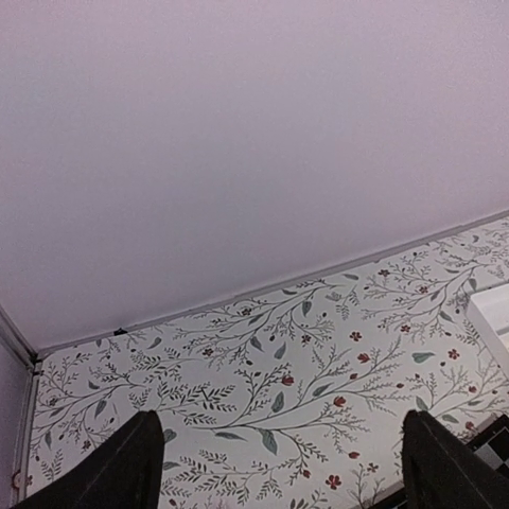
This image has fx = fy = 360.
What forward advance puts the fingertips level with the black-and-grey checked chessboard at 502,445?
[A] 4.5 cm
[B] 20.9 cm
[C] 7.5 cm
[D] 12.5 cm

[D]

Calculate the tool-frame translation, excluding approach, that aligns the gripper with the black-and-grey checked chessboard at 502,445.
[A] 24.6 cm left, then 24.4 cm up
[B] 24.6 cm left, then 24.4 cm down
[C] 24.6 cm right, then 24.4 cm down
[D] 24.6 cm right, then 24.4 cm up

[C]

